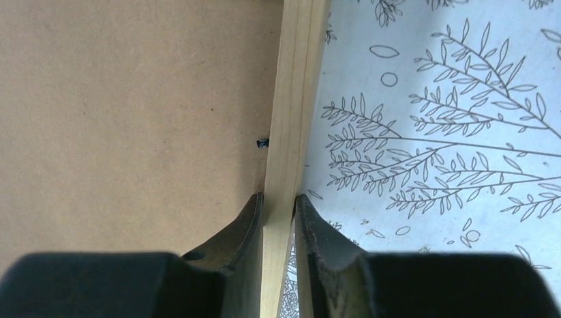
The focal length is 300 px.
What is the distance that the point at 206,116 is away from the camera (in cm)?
14.9

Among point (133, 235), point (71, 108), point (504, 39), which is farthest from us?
point (133, 235)

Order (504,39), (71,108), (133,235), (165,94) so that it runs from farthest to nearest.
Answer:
(133,235) > (71,108) > (165,94) > (504,39)

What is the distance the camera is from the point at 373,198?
141 millimetres

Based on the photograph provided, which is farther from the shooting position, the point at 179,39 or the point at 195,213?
the point at 195,213

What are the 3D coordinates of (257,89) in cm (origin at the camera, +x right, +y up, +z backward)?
(-1.1, 3.2, -13.7)

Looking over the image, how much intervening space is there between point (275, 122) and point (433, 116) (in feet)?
0.216

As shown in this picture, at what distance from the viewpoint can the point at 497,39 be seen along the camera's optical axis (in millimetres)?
106

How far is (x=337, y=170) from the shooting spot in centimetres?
14.1

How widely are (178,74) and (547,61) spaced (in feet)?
0.496

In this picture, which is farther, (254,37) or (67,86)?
(67,86)

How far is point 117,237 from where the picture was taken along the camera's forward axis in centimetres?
20.1

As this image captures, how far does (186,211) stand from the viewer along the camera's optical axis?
17.5 centimetres

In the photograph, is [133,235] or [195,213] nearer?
[195,213]

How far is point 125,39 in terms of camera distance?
147 mm

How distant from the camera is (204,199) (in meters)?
0.168

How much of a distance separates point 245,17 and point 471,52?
0.091 m

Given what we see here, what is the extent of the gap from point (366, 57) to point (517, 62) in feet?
0.176

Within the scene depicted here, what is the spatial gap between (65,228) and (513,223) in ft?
0.902

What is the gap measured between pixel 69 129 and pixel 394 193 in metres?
0.189

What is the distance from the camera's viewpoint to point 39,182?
0.203m

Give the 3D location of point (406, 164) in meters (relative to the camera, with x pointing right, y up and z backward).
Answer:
(0.056, -0.002, -0.131)

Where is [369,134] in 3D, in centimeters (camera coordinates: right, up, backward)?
(3.9, 1.1, -13.1)
